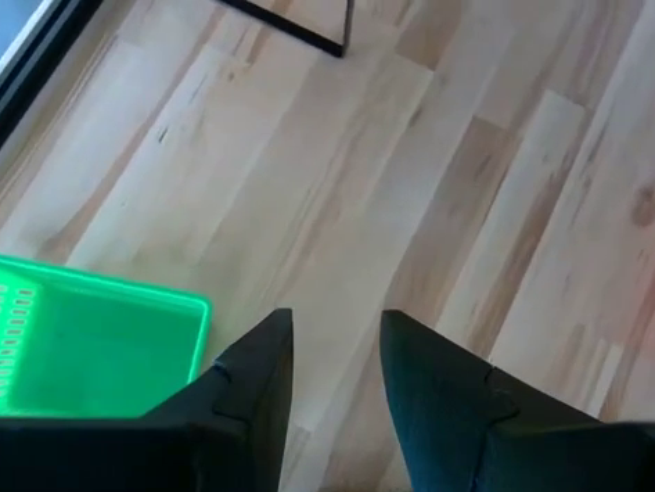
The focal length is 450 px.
Query: Would a gripper starting at the right edge of the image have more or less risk of hitting the green basket at (76, 344) than one at the left edge? Format: JSON
Result: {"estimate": "less"}
Query: Would the green basket at (76, 344) be cut away before the middle if you cropped the photo bit by bit from its left side? Format: JSON
Result: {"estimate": "yes"}
